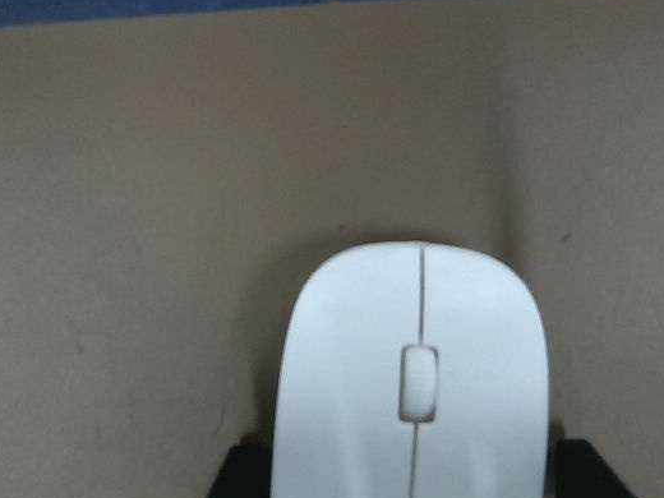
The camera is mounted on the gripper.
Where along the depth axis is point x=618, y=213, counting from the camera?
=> 13.4 centimeters
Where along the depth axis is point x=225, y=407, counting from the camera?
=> 14.5 centimeters
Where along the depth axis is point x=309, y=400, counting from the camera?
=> 12.3 centimeters
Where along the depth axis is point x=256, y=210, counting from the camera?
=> 13.6 centimeters
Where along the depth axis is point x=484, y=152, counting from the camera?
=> 13.2 centimeters
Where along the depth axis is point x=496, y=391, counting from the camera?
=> 12.2 centimeters
